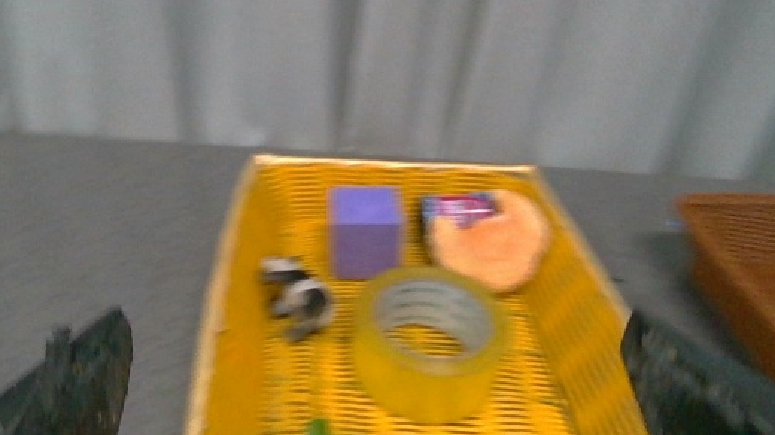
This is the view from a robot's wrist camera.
Work out whether, in its camera frame, the gripper shifts up or down to point straight at the tape seen at <422, 388>.
Down

Is the gripper more to the left than the tape seen at <422, 388> is? Write 1 for yes and 0 for no.
1

how far forward along the tool axis is the tape seen at <422, 388> relative to the finger tips
19.7cm

